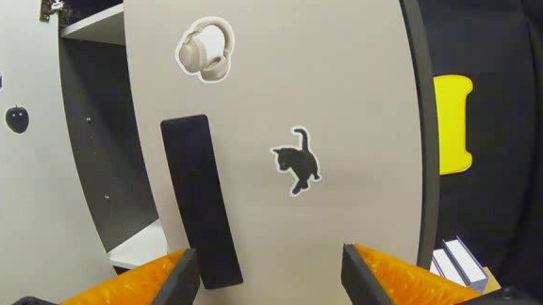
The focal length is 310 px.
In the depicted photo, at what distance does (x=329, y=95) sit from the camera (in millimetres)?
264

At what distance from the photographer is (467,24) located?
0.618 meters

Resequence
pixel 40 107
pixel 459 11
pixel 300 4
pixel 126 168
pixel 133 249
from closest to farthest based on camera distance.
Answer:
1. pixel 300 4
2. pixel 40 107
3. pixel 133 249
4. pixel 126 168
5. pixel 459 11

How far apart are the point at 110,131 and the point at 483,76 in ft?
2.983

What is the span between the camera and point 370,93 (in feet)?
0.862

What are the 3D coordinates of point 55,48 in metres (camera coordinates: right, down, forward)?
(-0.342, -0.173, 0.353)

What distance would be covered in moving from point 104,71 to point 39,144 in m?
0.226

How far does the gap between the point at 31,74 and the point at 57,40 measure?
3.42 inches

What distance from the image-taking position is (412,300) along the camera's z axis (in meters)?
0.088

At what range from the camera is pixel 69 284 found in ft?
1.100

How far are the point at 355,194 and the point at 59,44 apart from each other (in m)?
0.497

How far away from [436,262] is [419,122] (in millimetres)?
359

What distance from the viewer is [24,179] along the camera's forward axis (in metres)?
0.299

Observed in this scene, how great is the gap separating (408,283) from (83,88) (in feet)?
1.742

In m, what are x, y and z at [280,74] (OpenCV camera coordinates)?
(0.008, -0.078, 0.260)

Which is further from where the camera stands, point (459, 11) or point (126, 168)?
point (459, 11)

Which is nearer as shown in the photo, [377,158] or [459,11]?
[377,158]

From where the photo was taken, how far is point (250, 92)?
26.4cm

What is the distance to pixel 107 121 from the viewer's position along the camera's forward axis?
0.494 m

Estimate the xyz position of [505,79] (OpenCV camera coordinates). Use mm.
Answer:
(671, -206, 634)

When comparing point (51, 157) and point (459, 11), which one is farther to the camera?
point (459, 11)

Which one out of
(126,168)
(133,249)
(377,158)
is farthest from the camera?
(126,168)

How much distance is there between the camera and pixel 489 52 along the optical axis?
62.5 centimetres
